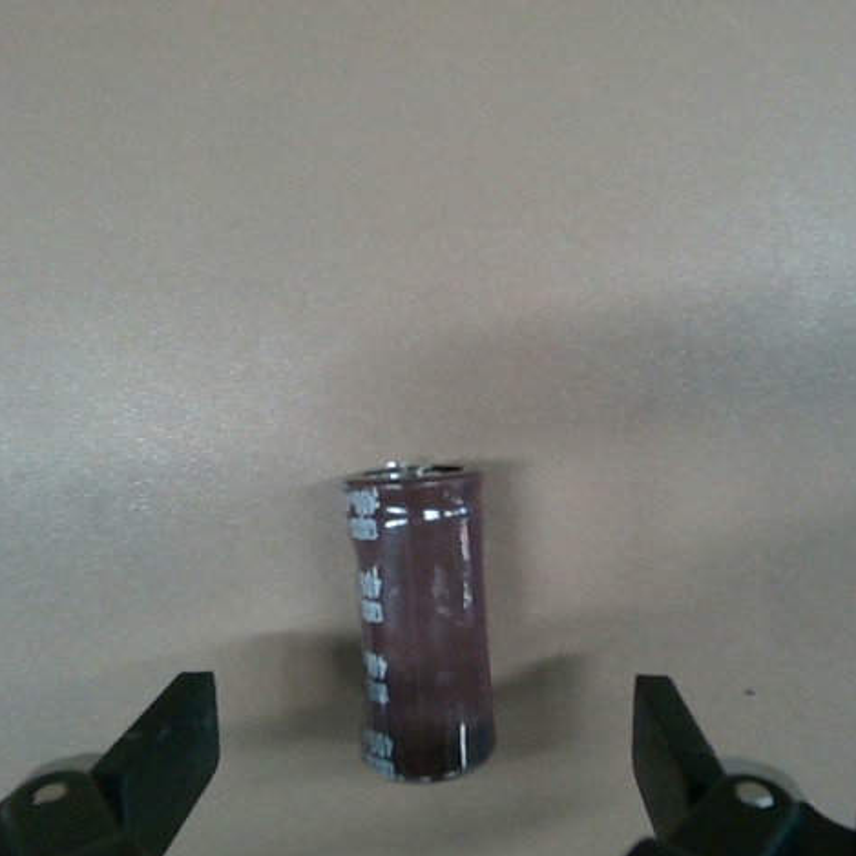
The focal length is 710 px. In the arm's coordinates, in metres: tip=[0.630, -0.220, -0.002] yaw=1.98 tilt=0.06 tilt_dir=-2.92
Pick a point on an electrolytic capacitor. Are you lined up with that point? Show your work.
Electrolytic capacitor: pixel (418, 625)
Spot straight below the gripper: (424, 713)
Error right in the image ≈ 0.000 m
Error up in the image ≈ 0.028 m
Image right, in the arm's axes = (cos(yaw), sin(yaw)) = (cos(1.98), sin(1.98)) = (-0.398, 0.917)
Image up, in the arm's axes = (-sin(yaw), cos(yaw)) = (-0.917, -0.398)
Move = error right * image right + error up * image up = 0.000 * (-0.398, 0.917) + 0.028 * (-0.917, -0.398) = (-0.026, -0.011) m
New position = tip + move = (0.630, -0.220) + (-0.026, -0.011) = (0.604, -0.231) m
Distance to move = sqrt((-0.026)^2 + (-0.011)^2) = 0.028 m
Lined up (within 0.02 m)? 0.028 >= 0.02, so no
